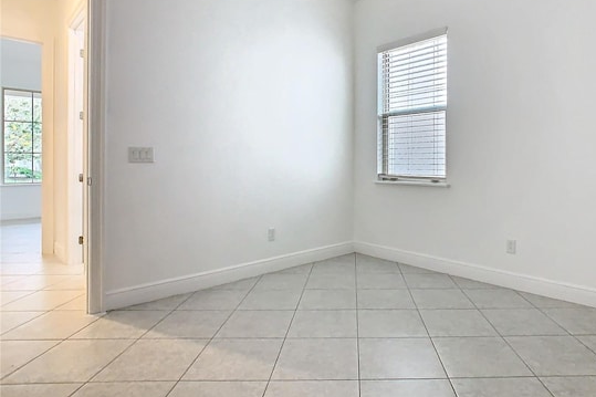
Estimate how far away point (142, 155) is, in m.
2.71
